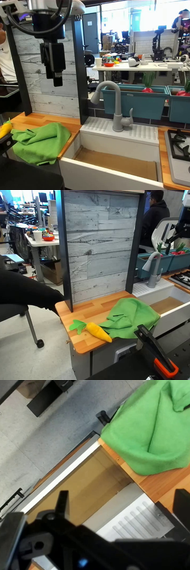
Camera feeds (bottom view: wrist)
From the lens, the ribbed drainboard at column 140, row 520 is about 46.4 cm away.
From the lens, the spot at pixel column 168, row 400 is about 34.5 cm away.
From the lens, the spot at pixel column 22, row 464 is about 98.2 cm away.
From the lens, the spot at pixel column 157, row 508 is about 45.8 cm away.
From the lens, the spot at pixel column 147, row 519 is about 46.4 cm away.
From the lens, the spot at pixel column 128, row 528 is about 46.9 cm away.
